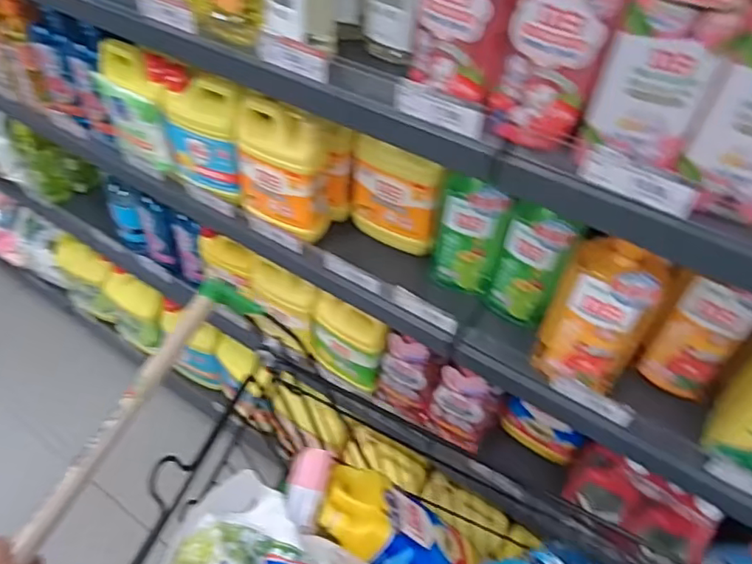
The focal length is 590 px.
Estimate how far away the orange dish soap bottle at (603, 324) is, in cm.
76.0
